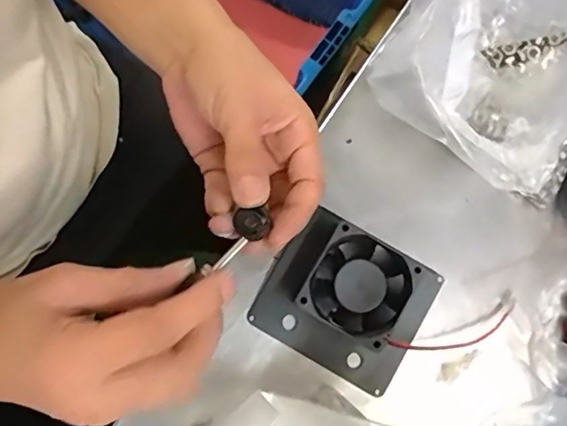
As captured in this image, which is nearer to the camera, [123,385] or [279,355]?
[123,385]

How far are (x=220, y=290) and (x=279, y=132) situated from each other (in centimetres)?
10.3

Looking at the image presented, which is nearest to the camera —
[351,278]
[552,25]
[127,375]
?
[127,375]

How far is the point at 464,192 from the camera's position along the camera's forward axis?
0.380m

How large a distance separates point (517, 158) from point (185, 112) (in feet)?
0.662

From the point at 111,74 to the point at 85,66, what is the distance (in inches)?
1.17

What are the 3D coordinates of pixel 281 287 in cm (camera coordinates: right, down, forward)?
(-0.2, 4.8, 34.4)

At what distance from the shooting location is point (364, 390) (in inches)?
13.22

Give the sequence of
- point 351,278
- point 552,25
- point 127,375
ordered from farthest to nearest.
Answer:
point 552,25, point 351,278, point 127,375

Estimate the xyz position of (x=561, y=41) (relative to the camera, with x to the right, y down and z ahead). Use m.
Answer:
(0.185, -0.114, 0.356)

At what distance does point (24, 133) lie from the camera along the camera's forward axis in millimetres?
400

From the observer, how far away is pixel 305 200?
0.930 ft

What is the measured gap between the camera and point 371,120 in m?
0.377

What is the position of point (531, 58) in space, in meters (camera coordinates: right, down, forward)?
(0.176, -0.109, 0.377)

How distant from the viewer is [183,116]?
31.7cm

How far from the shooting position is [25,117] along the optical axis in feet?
1.296

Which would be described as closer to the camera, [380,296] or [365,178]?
[380,296]

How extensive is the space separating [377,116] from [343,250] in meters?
0.110

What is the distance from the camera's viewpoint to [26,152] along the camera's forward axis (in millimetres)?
410

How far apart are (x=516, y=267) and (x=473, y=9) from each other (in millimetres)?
175

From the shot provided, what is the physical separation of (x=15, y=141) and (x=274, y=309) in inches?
9.27

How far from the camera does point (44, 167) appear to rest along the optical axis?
43.1cm

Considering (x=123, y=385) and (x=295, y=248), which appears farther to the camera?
(x=295, y=248)
